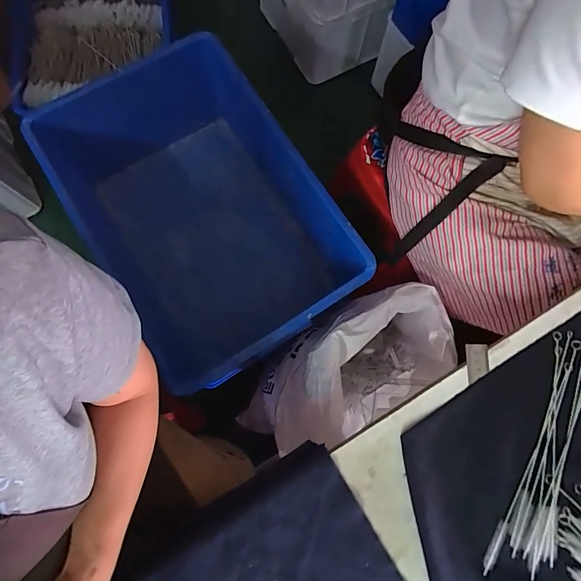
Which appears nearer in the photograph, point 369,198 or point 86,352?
point 86,352

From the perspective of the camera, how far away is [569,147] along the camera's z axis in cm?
34.7

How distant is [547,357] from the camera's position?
0.424 metres

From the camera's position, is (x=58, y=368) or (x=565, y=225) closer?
(x=58, y=368)

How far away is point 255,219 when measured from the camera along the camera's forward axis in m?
0.861

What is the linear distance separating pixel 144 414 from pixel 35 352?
0.630 feet

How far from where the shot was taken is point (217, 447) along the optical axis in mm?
563

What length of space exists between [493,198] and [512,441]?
0.325 metres

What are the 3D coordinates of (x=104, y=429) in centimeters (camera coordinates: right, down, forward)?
(-18.7, 14.0, 36.3)

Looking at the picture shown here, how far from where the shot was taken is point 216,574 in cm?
37.1

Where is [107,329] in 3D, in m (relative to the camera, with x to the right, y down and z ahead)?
(-0.144, 0.031, 0.286)

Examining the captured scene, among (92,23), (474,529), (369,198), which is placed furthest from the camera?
(92,23)

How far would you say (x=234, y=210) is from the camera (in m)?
0.870

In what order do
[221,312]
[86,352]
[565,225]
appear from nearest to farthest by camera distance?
1. [86,352]
2. [565,225]
3. [221,312]

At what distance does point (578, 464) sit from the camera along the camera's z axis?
1.318ft

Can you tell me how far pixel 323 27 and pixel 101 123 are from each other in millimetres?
678

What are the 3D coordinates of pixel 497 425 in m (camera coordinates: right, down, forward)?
(0.237, 0.154, 0.415)

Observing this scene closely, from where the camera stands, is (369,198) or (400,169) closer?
(400,169)

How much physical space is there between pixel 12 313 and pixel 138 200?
762 millimetres

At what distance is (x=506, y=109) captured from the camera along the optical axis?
41.3cm

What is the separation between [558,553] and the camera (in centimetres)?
38.1

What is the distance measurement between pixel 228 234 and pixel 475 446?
2.187 ft

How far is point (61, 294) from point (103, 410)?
0.652ft
